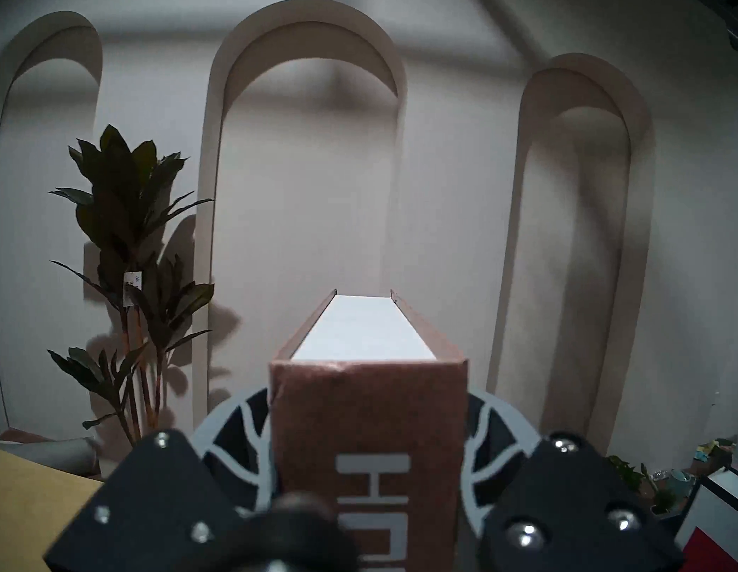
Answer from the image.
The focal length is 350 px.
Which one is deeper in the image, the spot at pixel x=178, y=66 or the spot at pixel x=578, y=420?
spot at pixel x=578, y=420
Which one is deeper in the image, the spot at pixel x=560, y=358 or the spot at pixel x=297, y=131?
spot at pixel x=560, y=358
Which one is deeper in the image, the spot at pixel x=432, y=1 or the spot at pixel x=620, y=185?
spot at pixel x=620, y=185
